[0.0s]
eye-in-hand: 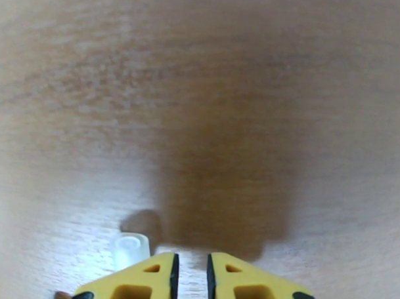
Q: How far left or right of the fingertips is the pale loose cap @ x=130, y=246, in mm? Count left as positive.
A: +29
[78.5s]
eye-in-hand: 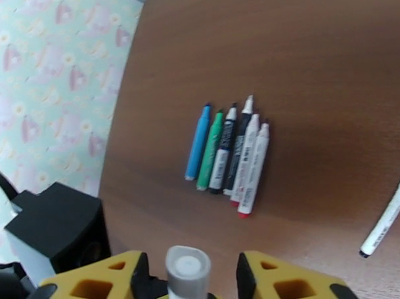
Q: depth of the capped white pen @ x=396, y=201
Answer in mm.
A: 206
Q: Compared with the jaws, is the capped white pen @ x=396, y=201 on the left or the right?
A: right
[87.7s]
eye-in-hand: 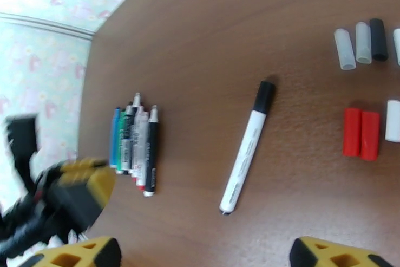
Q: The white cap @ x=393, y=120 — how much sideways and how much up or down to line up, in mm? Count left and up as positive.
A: -141, +34
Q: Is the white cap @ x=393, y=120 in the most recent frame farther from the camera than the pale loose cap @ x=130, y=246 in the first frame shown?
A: Yes
